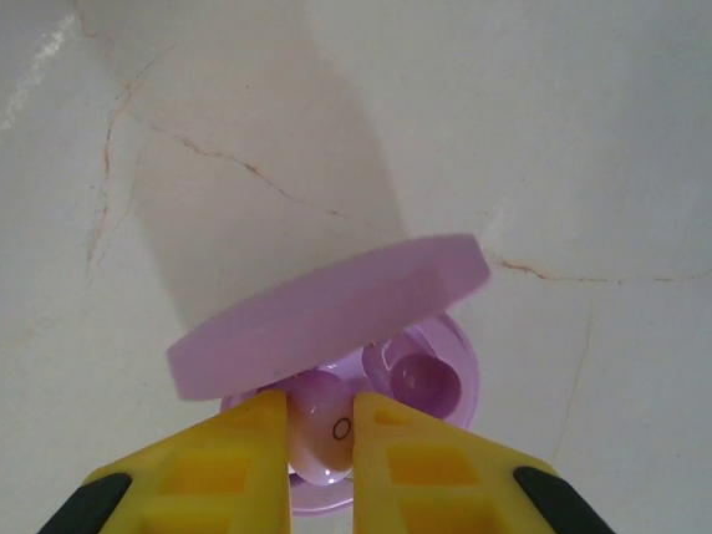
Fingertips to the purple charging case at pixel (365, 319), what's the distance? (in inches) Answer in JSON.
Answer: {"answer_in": 1.4}
